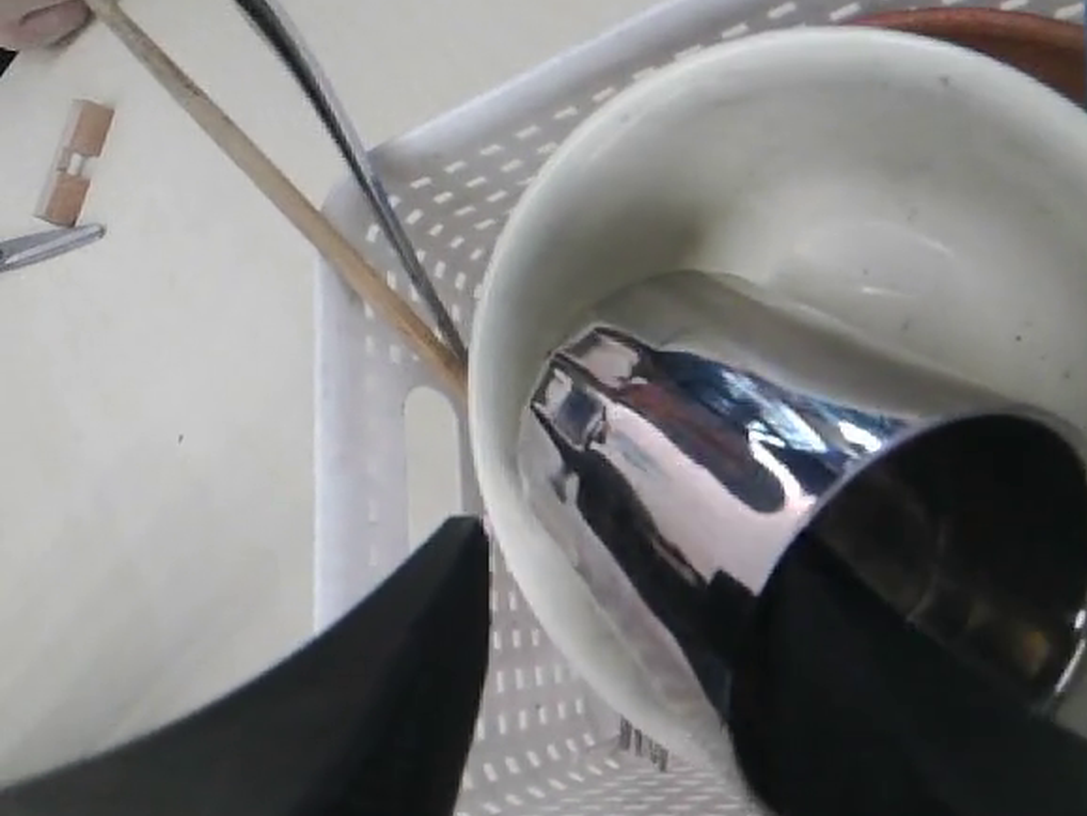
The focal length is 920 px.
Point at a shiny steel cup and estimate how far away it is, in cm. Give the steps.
Location: (711, 427)
Edge pixels: (523, 415), (1079, 660)
Size in pixels = sqrt((1079 - 523)^2 + (660 - 415)^2) = 608 px
Actual size: about 9.6 cm
Depth = focal length * actual size / size in pixels = 920 * 9.6 / 608 = 14.5 cm
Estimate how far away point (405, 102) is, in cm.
33.9
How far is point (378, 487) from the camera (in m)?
0.20
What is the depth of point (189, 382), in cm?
36.3
